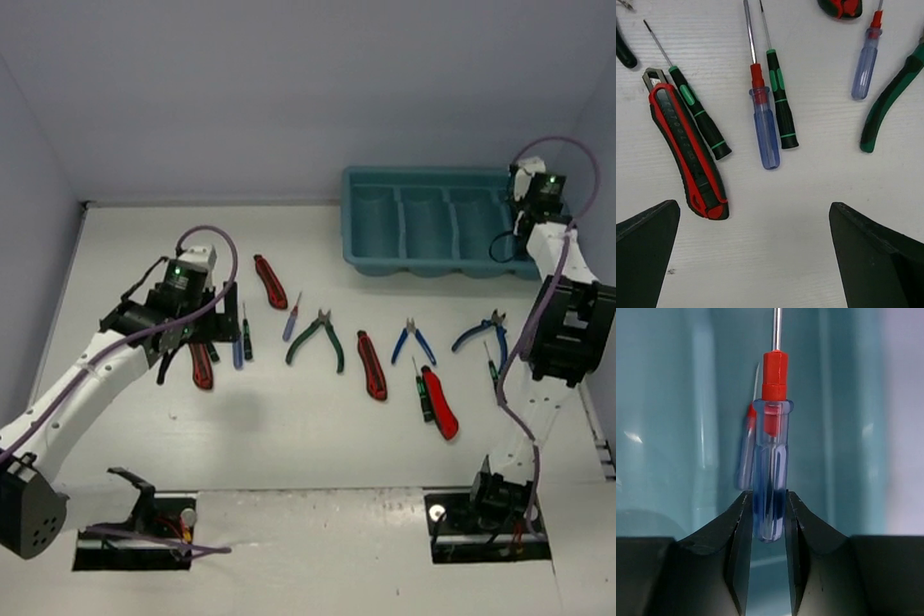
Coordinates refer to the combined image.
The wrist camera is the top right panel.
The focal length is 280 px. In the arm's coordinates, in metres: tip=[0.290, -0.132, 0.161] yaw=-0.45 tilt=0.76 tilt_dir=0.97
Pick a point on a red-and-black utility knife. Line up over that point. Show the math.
Red-and-black utility knife: pixel (687, 154)
Going straight down, the gripper lands at: (738, 173)
Error right in the picture: about -0.051 m
Error up in the picture: about 0.022 m
Picture right, in the arm's axes = (cos(yaw), sin(yaw)) = (cos(-0.45), sin(-0.45)) = (0.900, -0.435)
Picture up, in the arm's axes = (-sin(yaw), cos(yaw)) = (0.435, 0.900)
Move = error right * picture right + error up * picture up = -0.051 * (0.900, -0.435) + 0.022 * (0.435, 0.900) = (-0.036, 0.042) m
New position = tip + move = (0.290, -0.132) + (-0.036, 0.042) = (0.254, -0.090) m
Length of the move = sqrt((-0.036)^2 + 0.042^2) = 0.055 m
Lined up before moving (within 0.02 m)? 0.055 >= 0.02, so no
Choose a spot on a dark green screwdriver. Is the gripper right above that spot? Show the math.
Dark green screwdriver: pixel (701, 118)
Going straight down, the gripper lands at: (738, 173)
Error right in the picture: about -0.036 m
Error up in the picture: about 0.056 m
Picture right, in the arm's axes = (cos(yaw), sin(yaw)) = (cos(-0.45), sin(-0.45)) = (0.900, -0.435)
Picture up, in the arm's axes = (-sin(yaw), cos(yaw)) = (0.435, 0.900)
Move = error right * picture right + error up * picture up = -0.036 * (0.900, -0.435) + 0.056 * (0.435, 0.900) = (-0.008, 0.066) m
New position = tip + move = (0.290, -0.132) + (-0.008, 0.066) = (0.282, -0.066) m
Length of the move = sqrt((-0.008)^2 + 0.066^2) = 0.066 m
Lined up (within 0.02 m)? 0.066 >= 0.02, so no
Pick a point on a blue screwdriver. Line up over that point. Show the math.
Blue screwdriver: pixel (765, 125)
Going straight down, the gripper lands at: (738, 173)
Error right in the picture: about 0.025 m
Error up in the picture: about 0.049 m
Picture right, in the arm's axes = (cos(yaw), sin(yaw)) = (cos(-0.45), sin(-0.45)) = (0.900, -0.435)
Picture up, in the arm's axes = (-sin(yaw), cos(yaw)) = (0.435, 0.900)
Move = error right * picture right + error up * picture up = 0.025 * (0.900, -0.435) + 0.049 * (0.435, 0.900) = (0.044, 0.033) m
New position = tip + move = (0.290, -0.132) + (0.044, 0.033) = (0.334, -0.099) m
Length of the move = sqrt(0.044^2 + 0.033^2) = 0.055 m
Lined up before moving (within 0.02 m)? 0.055 >= 0.02, so no
